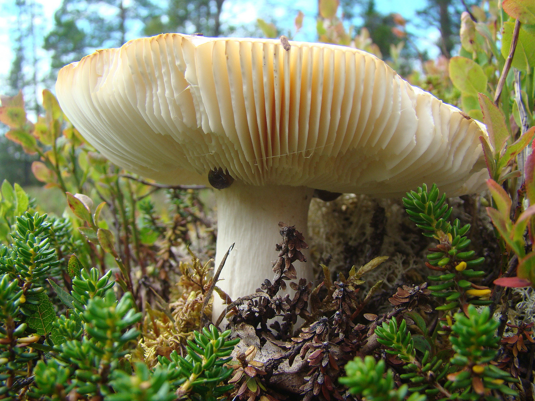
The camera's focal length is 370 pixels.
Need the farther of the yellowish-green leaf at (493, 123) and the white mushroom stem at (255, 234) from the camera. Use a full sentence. Looking at the yellowish-green leaf at (493, 123) and the white mushroom stem at (255, 234), the one further back is the white mushroom stem.
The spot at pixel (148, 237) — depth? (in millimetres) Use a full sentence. From the lens, the spot at pixel (148, 237) is about 153 millimetres away.
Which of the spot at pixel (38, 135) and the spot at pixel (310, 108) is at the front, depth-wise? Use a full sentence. Comparing how far the spot at pixel (38, 135) and the spot at pixel (310, 108) are from the camera, the nearer is the spot at pixel (310, 108).
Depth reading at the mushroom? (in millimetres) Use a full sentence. From the viewpoint of this photo, the mushroom is 89 millimetres away.
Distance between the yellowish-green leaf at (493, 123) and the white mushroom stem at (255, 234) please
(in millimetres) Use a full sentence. The direct distance between the yellowish-green leaf at (493, 123) and the white mushroom stem at (255, 234) works out to 69 millimetres.
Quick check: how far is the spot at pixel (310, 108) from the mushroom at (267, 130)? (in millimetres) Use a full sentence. The spot at pixel (310, 108) and the mushroom at (267, 130) sit about 11 millimetres from each other.
